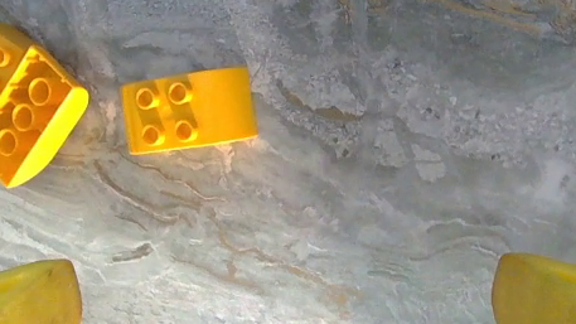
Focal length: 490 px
To centre the yellow block near x=40, y=106 in the photo, should the camera be panned left or right?

left

If you traced a finger across the picture starting from its right side, would it hit the yellow block near x=40, y=106 after the yellow lego near x=202, y=107?

yes

